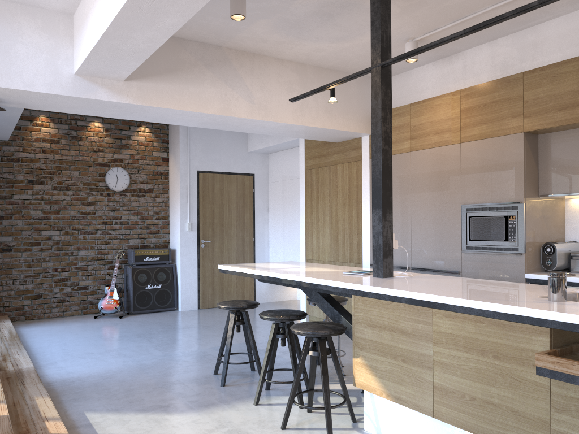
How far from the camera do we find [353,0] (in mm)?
3576

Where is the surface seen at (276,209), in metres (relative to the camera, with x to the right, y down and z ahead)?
(-0.21, -0.24, 8.16)

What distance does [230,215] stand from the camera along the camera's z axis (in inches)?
313

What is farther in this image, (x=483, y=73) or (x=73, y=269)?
(x=73, y=269)

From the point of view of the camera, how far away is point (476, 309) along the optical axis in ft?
7.56

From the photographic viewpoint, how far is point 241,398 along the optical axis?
3661 millimetres

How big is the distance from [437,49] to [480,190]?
4.49 ft

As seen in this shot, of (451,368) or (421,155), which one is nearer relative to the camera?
(451,368)

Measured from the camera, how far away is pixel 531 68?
13.4 ft

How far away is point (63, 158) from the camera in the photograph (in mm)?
7071

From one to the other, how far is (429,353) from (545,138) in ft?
7.97

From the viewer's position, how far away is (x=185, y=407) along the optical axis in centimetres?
348

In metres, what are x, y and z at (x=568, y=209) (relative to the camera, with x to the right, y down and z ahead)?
(2.38, -0.13, 4.28)

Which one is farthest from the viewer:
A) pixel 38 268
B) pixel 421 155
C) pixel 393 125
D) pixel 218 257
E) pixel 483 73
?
pixel 218 257

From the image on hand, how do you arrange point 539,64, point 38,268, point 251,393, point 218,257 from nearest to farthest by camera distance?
1. point 251,393
2. point 539,64
3. point 38,268
4. point 218,257

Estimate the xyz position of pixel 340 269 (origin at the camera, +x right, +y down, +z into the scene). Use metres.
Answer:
(0.41, 0.36, 4.05)

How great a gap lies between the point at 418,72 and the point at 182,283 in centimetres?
452

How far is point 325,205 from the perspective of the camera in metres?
6.15

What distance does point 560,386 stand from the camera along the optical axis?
1983 millimetres

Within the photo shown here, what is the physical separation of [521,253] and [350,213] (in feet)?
7.01

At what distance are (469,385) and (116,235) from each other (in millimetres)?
6182

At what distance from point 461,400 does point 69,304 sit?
6150 mm

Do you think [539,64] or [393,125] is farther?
[393,125]
